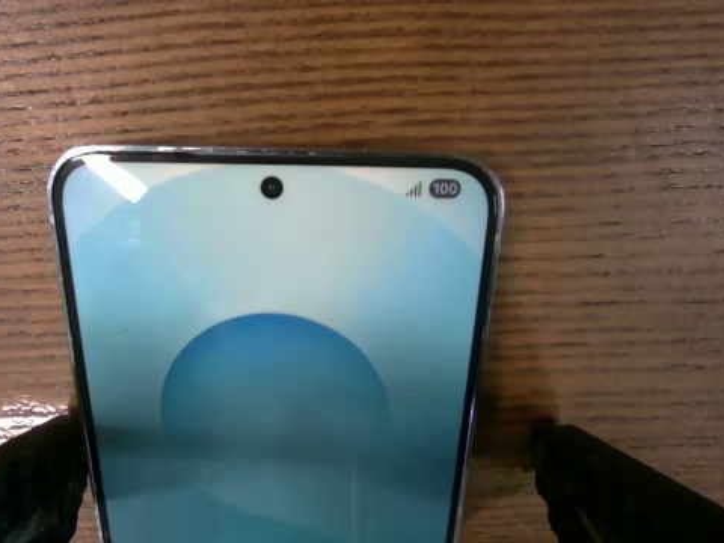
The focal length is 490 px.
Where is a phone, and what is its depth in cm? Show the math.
Position in the image: (276, 347)
Opposite edges: (71, 344), (483, 344)
Span in pixels = 483 - 71 = 412 px
True span ≈ 7.1 cm
Distance from the camera = focal length × true span / span in pixels = 490 × 7.1 / 412 = 8.4 cm
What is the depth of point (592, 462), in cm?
8.4
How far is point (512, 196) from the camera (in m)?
0.084
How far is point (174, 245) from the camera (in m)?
0.078
